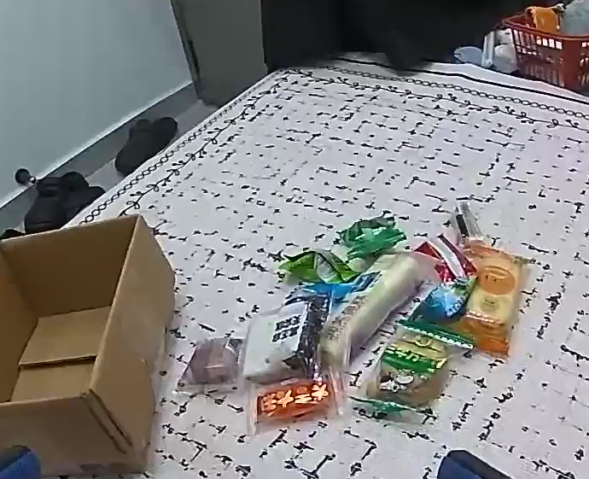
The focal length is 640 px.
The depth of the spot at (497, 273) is 48.6 centimetres.
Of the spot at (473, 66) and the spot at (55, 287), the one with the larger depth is the spot at (473, 66).
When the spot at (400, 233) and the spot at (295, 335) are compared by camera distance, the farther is the spot at (400, 233).
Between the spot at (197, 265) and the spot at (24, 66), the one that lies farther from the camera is the spot at (24, 66).
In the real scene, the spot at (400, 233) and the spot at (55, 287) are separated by 32.5 centimetres, point to point.
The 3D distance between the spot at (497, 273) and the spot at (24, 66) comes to 145.2 centimetres.
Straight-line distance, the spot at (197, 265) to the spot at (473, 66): 47.1 centimetres.
